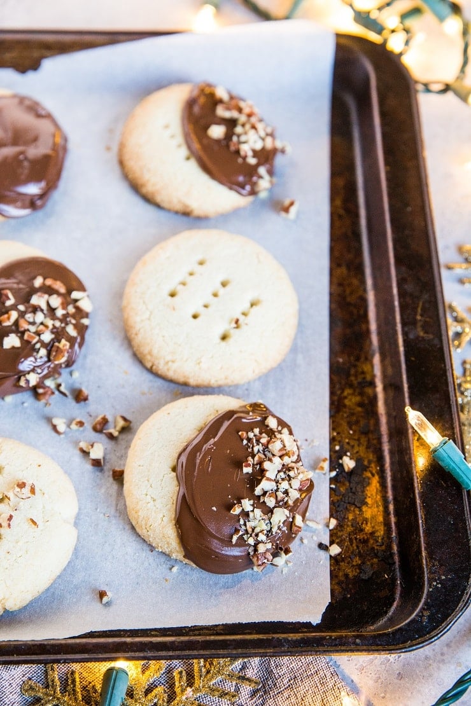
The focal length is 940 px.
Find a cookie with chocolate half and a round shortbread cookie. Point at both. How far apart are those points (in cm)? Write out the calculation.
Cookie with chocolate half: at (217, 484), depth ≈ 30.8 cm
Round shortbread cookie: at (209, 310), depth ≈ 34.4 cm
Gap in the image plane ≈ 5.9 cm
Depth gap = 34.4 - 30.8 = 3.6 cm
Distance = sqrt(gap in the image plane^2 + depth gap^2) = sqrt(5.9^2 + 3.6^2) = 6.9 cm
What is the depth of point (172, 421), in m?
0.325
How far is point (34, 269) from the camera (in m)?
0.337
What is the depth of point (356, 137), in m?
0.391
